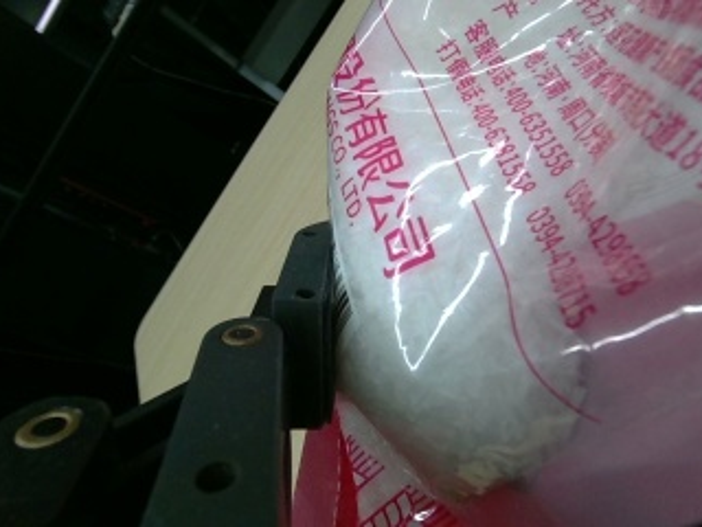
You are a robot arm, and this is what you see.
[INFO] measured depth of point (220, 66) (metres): 1.44
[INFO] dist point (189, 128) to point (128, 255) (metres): 0.44
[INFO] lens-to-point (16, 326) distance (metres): 1.41
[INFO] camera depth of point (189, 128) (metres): 1.51
